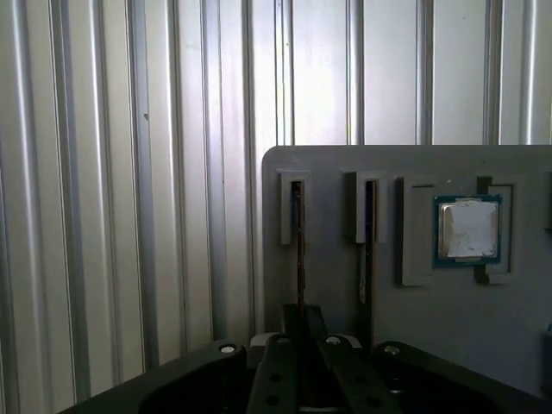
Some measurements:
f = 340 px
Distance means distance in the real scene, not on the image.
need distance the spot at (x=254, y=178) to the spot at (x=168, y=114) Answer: About 58 mm.
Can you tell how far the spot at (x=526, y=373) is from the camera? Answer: About 195 mm.
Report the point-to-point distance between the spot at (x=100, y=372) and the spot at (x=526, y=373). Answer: About 246 mm.
